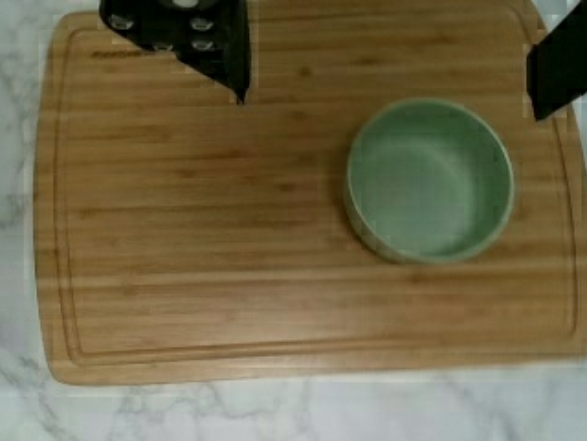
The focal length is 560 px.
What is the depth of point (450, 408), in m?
0.418
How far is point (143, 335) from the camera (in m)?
0.406
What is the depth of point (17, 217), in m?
0.434
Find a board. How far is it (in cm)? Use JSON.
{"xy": [309, 193], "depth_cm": 43.4}
